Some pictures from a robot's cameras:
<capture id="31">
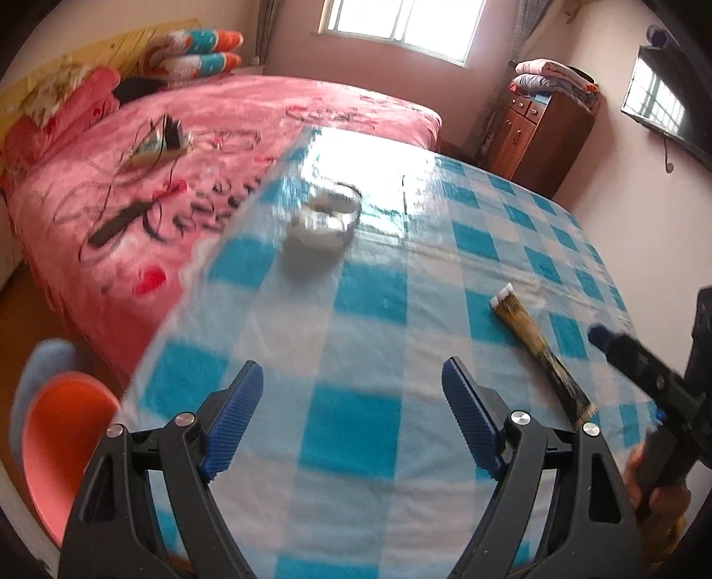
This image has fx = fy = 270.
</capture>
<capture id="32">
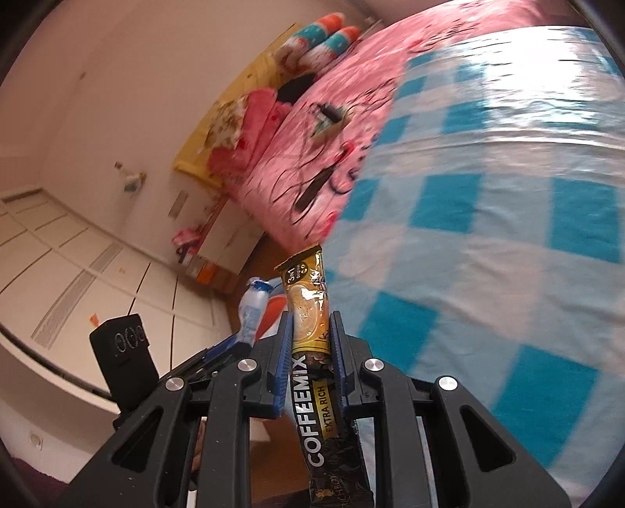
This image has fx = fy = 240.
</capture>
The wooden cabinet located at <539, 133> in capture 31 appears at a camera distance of 104.4 cm.
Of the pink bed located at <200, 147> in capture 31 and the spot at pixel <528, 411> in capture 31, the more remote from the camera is the pink bed located at <200, 147> in capture 31.
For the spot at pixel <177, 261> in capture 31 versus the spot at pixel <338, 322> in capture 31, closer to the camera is the spot at pixel <338, 322> in capture 31.
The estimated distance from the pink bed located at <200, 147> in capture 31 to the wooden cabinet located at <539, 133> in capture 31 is 157.7 cm.
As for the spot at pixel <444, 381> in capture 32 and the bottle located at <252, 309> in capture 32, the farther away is the bottle located at <252, 309> in capture 32.
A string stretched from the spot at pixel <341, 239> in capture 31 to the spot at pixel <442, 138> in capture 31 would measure 257.6 cm.
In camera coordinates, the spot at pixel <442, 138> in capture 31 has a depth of 220.7 cm.
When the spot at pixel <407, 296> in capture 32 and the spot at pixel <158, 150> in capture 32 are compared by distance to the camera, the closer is the spot at pixel <407, 296> in capture 32.
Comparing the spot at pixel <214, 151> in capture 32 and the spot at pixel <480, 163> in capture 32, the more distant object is the spot at pixel <214, 151> in capture 32.
